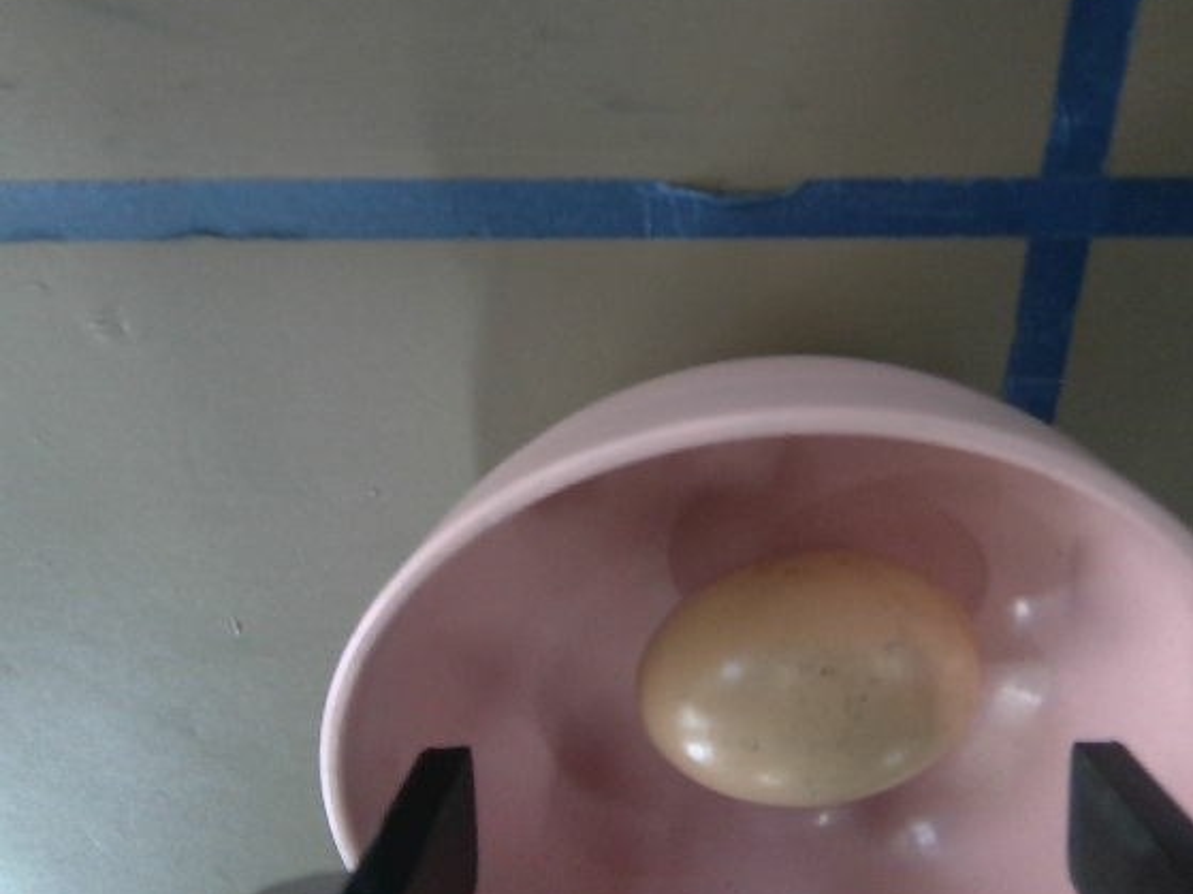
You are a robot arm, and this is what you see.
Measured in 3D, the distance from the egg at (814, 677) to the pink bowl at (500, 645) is 2 inches.
